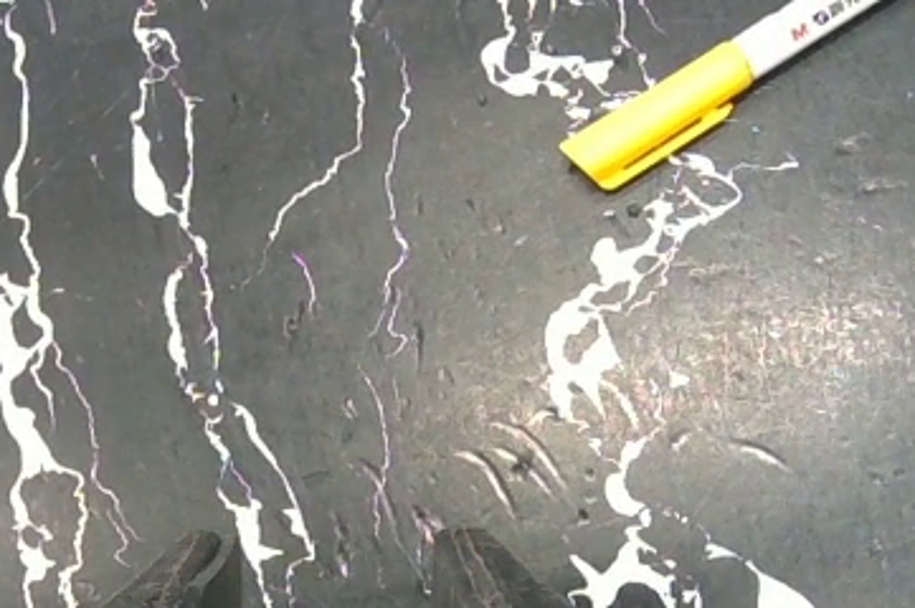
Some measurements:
Along where the gripper points, the separation between its tips and the yellow cap near [660, 117] is 11 centimetres.
Relative to the end effector, the yellow cap near [660, 117] falls on the right.
